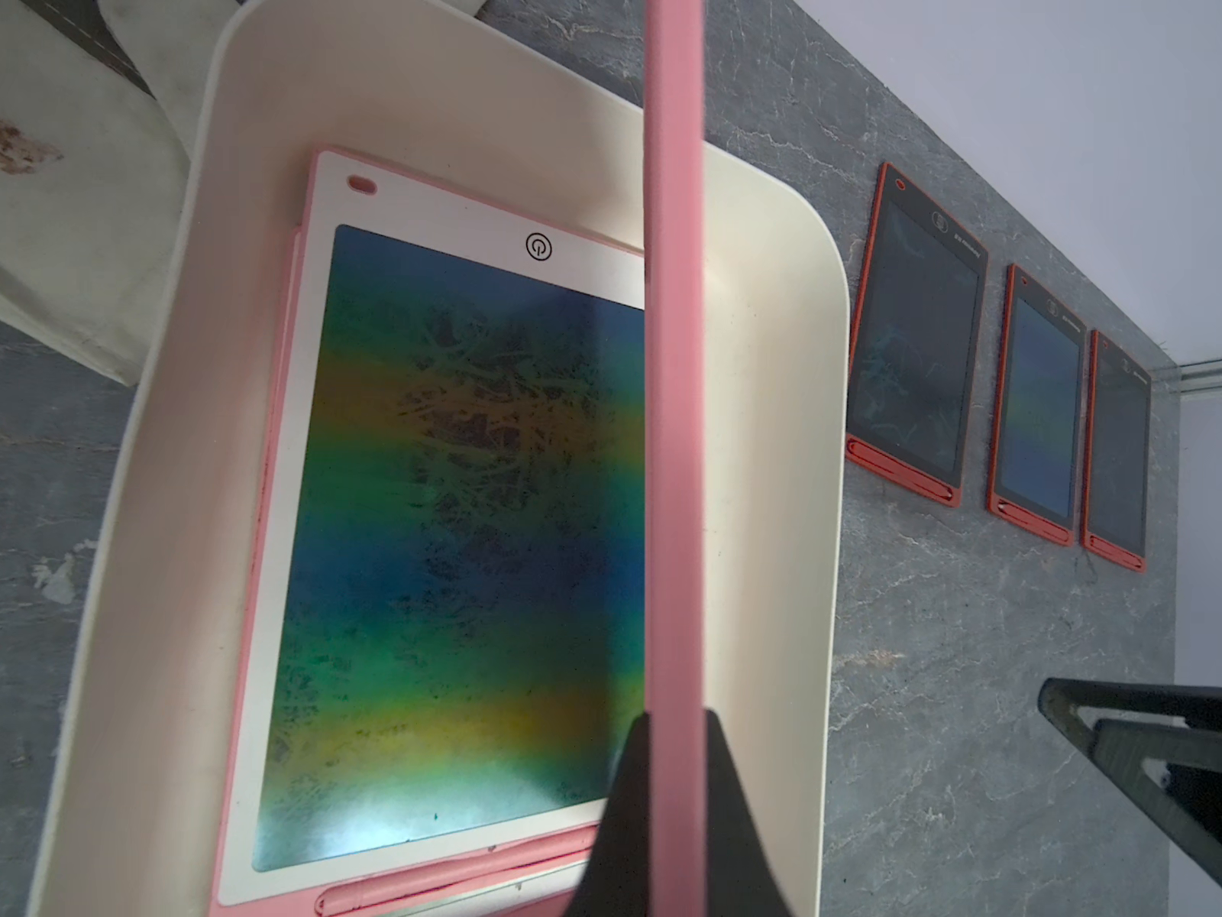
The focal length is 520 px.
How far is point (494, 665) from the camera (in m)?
0.23
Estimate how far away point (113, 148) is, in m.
0.18
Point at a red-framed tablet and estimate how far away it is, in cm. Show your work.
Position in the image: (921, 291)
Edges: (897, 483), (930, 198)
Size in the image = √((930 - 897)² + (483 - 198)²) = 287 px
Physical size ≈ 22.5 cm
Distance from the camera = focal length · physical size / size in the image = 520 · 22.5 / 287 = 40.8 cm
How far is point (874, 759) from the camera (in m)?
0.36
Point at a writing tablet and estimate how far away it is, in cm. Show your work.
Position in the image: (1120, 406)
Edges: (1113, 561), (1120, 348)
Size in the image = √((1120 - 1113)² + (561 - 348)²) = 213 px
Physical size ≈ 22.6 cm
Distance from the camera = focal length · physical size / size in the image = 520 · 22.6 / 213 = 55.2 cm
